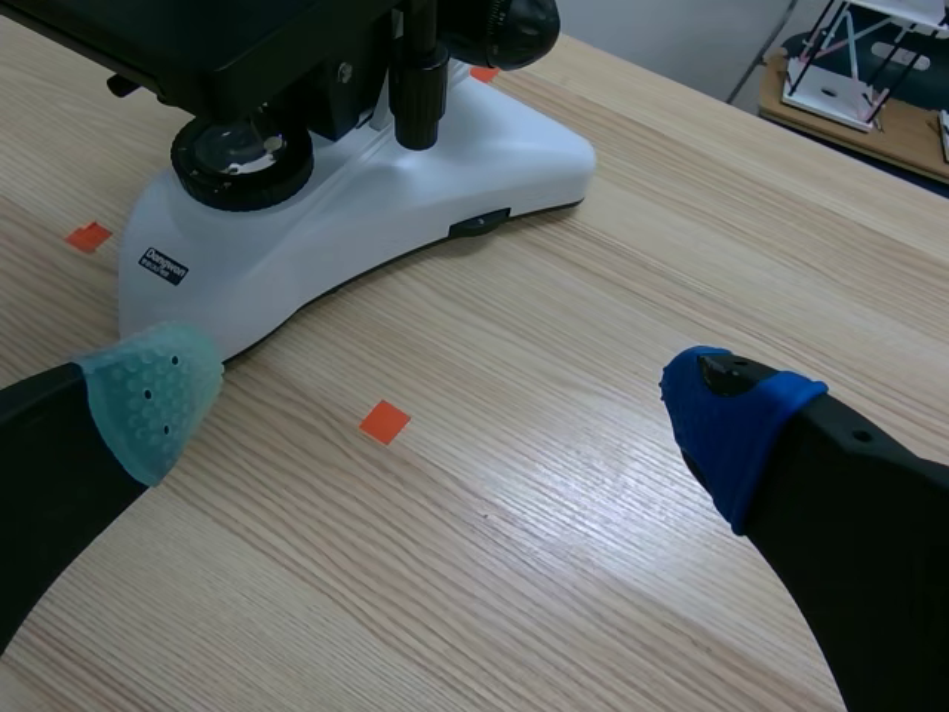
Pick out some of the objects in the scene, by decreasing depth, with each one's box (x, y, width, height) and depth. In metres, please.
- white metal stand: [783, 0, 166, 132], 1.002 m
- orange tape square: [470, 67, 30, 16], 0.474 m
- orange tape square: [65, 222, 48, 32], 0.340 m
- orange tape square: [360, 400, 51, 45], 0.305 m
- white metal stand: [119, 71, 477, 286], 0.303 m
- white and black microscope: [0, 0, 596, 359], 0.298 m

